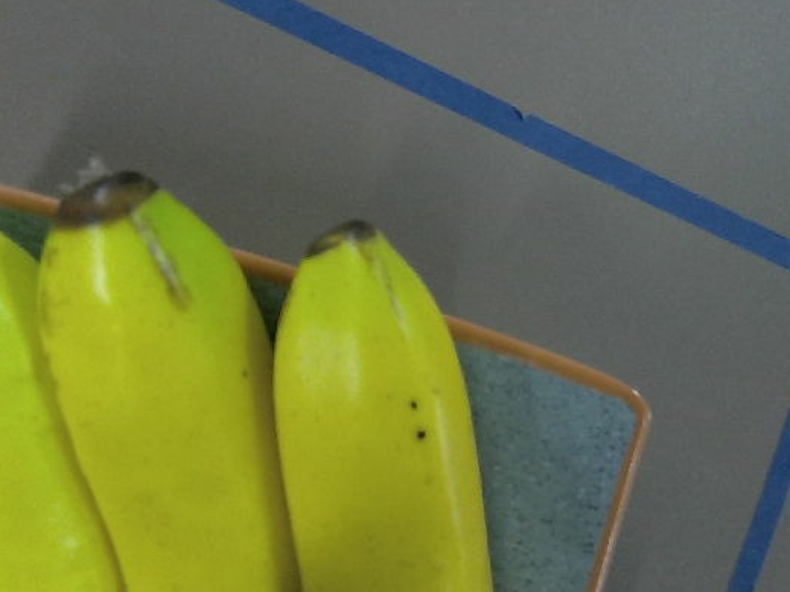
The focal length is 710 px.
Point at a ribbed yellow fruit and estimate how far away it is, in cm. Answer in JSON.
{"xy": [379, 464], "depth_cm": 12.8}
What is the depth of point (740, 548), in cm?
24.4
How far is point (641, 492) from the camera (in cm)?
23.6
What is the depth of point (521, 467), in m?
0.17
